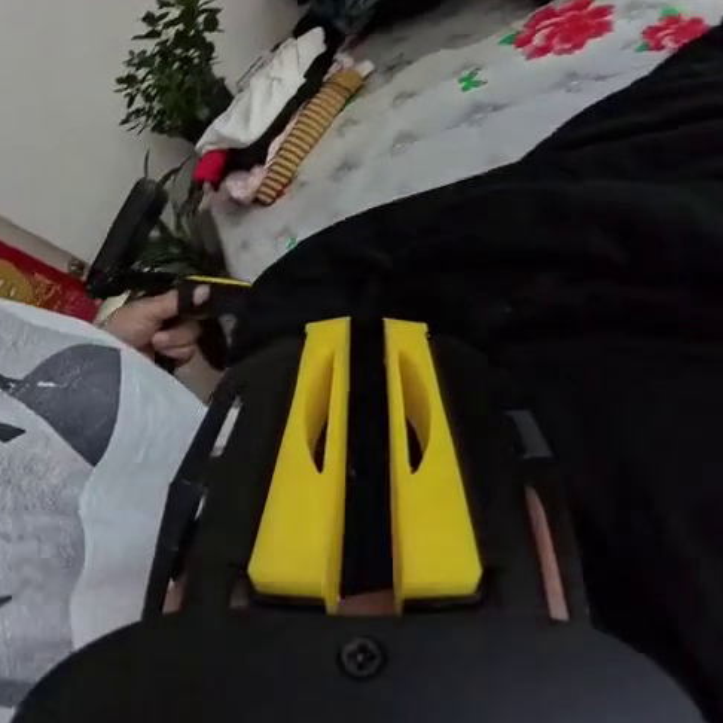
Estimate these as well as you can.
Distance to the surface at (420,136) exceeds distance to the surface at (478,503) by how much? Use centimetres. 41
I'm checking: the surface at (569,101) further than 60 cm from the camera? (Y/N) N
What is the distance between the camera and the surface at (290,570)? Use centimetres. 6
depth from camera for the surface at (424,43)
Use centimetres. 58
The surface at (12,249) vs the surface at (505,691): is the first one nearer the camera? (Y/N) N
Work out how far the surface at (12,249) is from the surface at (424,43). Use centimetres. 183
